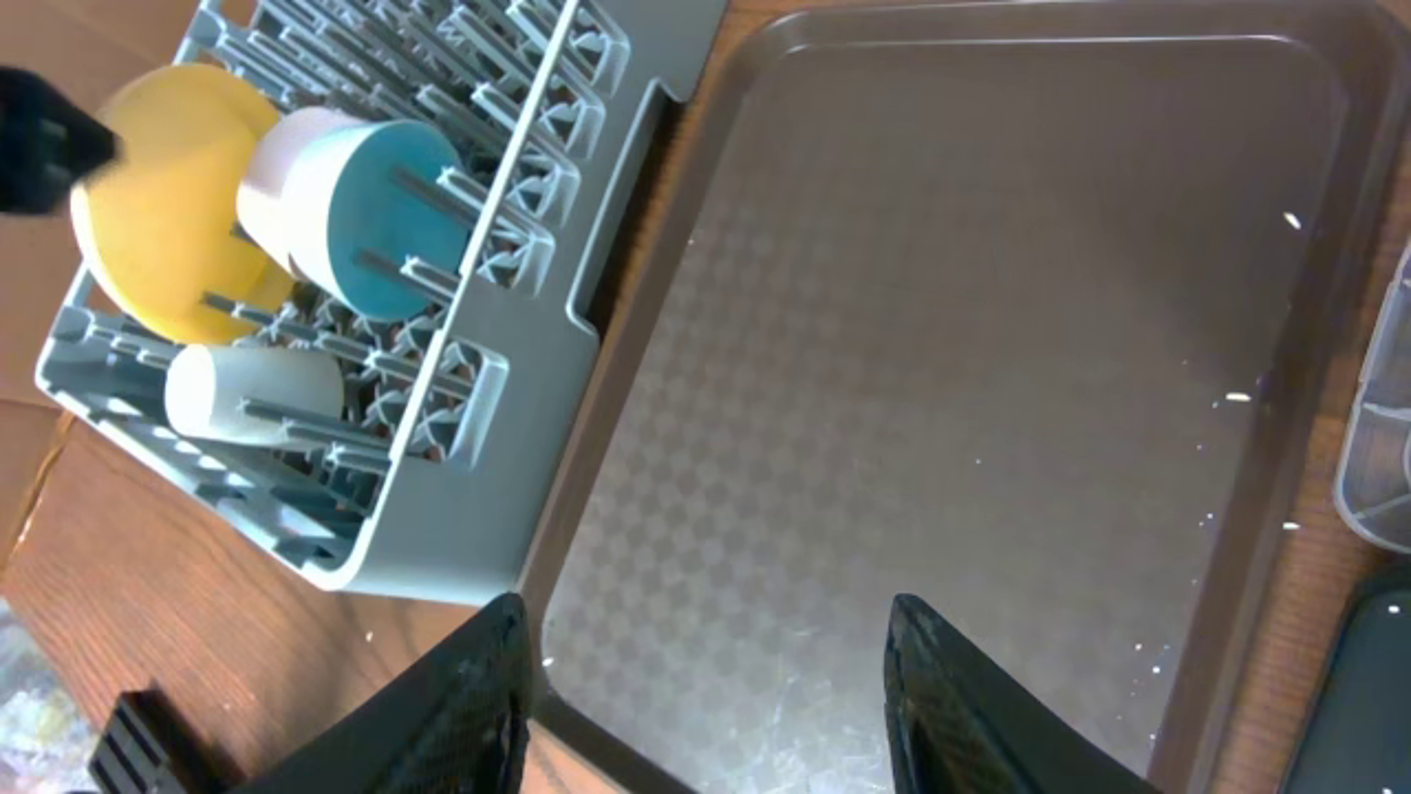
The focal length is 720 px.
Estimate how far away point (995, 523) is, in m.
0.288
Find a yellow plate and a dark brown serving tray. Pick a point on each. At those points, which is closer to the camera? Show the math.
Yellow plate: pixel (188, 117), depth ≈ 42.7 cm
Dark brown serving tray: pixel (1017, 234), depth ≈ 31.5 cm
Compare the depths: 31.5 < 42.7
Closer: dark brown serving tray
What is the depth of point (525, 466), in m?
0.393
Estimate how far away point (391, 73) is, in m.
0.510
